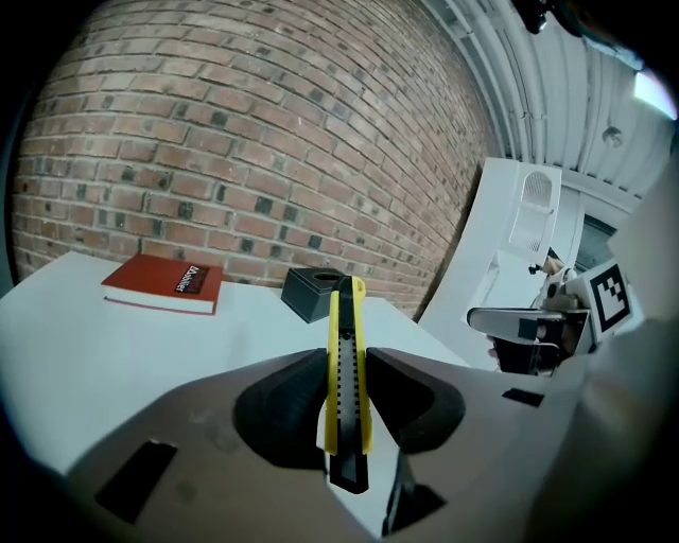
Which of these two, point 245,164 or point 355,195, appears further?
point 355,195

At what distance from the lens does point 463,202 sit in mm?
891

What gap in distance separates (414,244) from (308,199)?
580 mm

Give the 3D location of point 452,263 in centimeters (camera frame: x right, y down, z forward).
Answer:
(73.7, -4.8, 94.7)

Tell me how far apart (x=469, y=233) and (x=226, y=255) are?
4.151 feet

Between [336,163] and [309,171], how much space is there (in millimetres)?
90

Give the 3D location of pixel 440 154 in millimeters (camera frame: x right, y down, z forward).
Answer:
(489, -579, 615)

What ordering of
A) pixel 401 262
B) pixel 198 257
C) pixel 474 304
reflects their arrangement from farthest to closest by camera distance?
1. pixel 474 304
2. pixel 401 262
3. pixel 198 257

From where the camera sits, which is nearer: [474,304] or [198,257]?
[198,257]

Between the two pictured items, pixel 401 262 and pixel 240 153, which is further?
pixel 401 262

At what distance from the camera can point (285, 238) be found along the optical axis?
442mm

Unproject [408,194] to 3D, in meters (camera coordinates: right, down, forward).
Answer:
(0.285, -0.325, 0.615)

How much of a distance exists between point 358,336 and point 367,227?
0.52m

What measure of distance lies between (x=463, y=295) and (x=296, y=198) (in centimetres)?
105.3

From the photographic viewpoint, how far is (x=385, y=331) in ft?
1.52

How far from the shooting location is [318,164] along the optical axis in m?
0.40

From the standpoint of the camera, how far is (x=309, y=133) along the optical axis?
1.134 ft

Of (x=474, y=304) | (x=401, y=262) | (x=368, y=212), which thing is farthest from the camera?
(x=474, y=304)

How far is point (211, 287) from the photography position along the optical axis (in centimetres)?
28.2

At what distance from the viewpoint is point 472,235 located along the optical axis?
858mm

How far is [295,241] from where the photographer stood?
0.46 m

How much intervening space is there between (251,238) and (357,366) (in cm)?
41.6

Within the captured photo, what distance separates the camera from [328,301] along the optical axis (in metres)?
0.39
